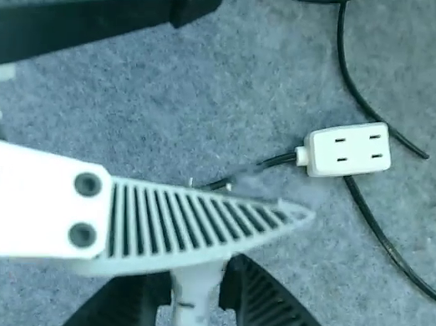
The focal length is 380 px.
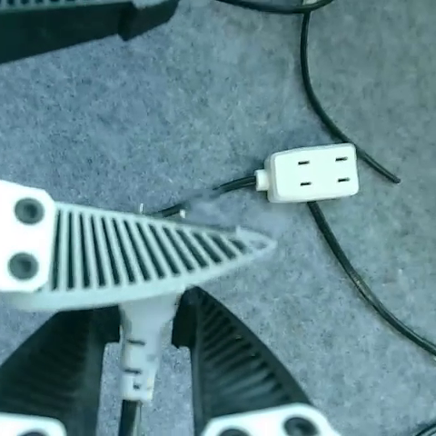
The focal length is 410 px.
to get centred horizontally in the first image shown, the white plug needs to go left.
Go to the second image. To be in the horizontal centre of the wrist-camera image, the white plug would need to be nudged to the left.
